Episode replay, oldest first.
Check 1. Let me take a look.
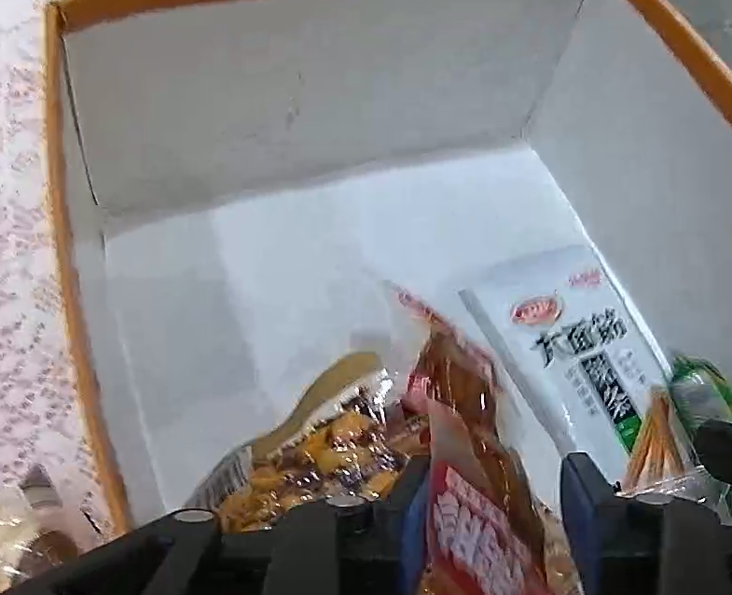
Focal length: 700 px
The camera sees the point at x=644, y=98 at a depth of 24.1 cm.
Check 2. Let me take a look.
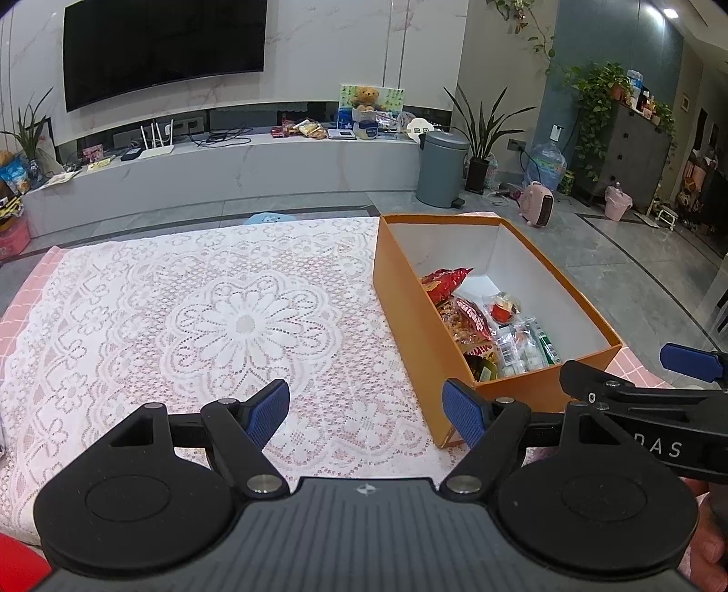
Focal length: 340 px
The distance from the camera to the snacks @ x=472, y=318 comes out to 36.6 cm.
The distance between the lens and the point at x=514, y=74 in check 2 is 172.0 cm.
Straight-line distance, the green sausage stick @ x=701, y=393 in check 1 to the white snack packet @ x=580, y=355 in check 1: 5.0 cm.
